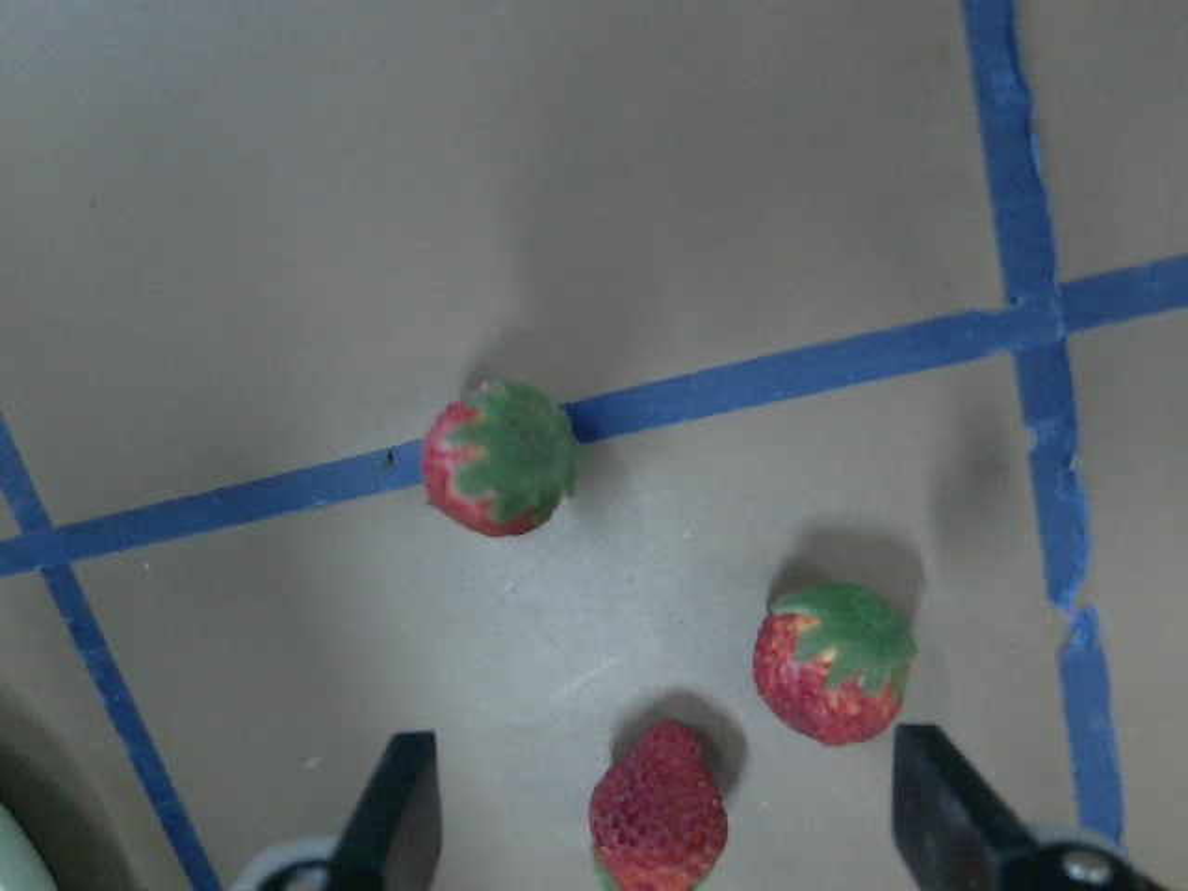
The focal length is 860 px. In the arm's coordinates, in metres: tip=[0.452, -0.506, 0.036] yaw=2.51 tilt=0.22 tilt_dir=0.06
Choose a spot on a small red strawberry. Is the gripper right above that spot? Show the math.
Small red strawberry: pixel (502, 453)
Where the gripper would land: (680, 656)
Offset right in the picture: about -0.030 m
Offset up in the picture: about 0.055 m
Picture right, in the arm's axes = (cos(yaw), sin(yaw)) = (cos(2.51), sin(2.51)) = (-0.807, 0.590)
Picture up, in the arm's axes = (-sin(yaw), cos(yaw)) = (-0.590, -0.807)
Move = offset right * picture right + offset up * picture up = -0.030 * (-0.807, 0.590) + 0.055 * (-0.590, -0.807) = (-0.008, -0.062) m
Goal = tip + move = (0.452, -0.506) + (-0.008, -0.062) = (0.444, -0.568) m
Length of the move = sqrt((-0.008)^2 + (-0.062)^2) = 0.063 m
Lined up (within 0.02 m)? 0.063 >= 0.02, so no
